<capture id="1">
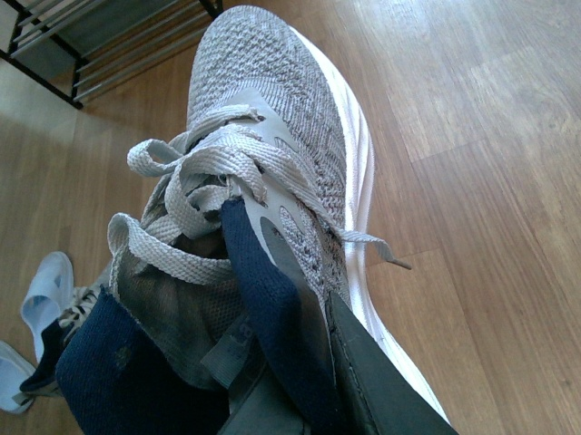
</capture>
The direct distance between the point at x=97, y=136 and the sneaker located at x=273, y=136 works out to 0.95 meters.
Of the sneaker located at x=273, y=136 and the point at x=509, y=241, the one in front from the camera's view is the sneaker located at x=273, y=136.
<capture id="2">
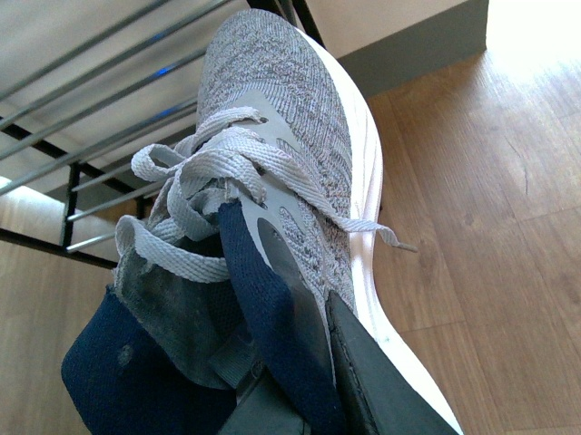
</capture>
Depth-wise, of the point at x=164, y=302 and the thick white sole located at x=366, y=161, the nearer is the point at x=164, y=302.
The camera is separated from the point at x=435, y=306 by 0.52 meters.
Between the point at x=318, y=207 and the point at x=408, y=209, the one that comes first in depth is the point at x=318, y=207.
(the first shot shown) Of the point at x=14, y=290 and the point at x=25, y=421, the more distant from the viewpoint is the point at x=14, y=290.
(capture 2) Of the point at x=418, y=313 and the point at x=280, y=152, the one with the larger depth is the point at x=418, y=313.
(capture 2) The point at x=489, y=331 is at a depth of 0.49 meters.
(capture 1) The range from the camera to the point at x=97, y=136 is 0.92 meters.
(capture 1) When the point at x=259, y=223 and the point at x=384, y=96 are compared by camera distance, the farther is the point at x=384, y=96.
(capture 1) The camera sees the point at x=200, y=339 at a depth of 0.10 meters.
